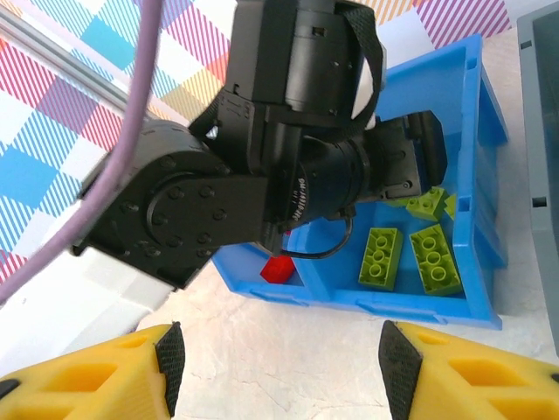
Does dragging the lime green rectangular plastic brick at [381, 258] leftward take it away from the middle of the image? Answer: no
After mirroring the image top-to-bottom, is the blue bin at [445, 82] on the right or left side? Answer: right
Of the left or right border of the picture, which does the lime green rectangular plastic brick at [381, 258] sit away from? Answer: left
